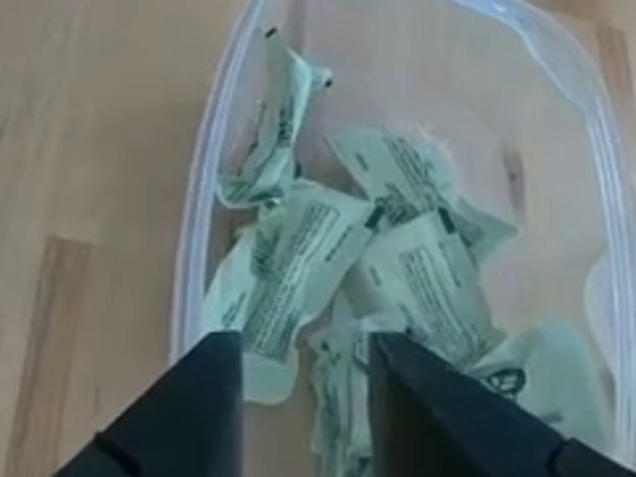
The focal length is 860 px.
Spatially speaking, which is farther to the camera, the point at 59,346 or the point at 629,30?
the point at 629,30

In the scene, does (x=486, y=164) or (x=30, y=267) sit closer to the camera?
(x=30, y=267)

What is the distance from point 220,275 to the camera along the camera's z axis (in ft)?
0.65

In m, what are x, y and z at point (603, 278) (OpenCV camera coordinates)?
(0.079, 0.011, 0.248)

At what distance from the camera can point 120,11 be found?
0.23 meters

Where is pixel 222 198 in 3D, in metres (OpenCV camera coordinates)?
(-0.023, -0.009, 0.203)

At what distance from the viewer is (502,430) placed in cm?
8.1

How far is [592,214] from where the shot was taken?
0.853 feet

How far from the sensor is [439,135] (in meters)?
0.25

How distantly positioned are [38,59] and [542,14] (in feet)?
0.54

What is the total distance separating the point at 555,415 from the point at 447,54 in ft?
0.40

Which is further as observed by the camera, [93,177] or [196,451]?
[93,177]

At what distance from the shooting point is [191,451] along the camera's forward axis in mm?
73

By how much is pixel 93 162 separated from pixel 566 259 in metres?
0.13

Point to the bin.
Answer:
(420,333)

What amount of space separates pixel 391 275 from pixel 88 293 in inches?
2.88

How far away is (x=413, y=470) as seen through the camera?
0.299ft

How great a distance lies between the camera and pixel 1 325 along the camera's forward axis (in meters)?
0.18
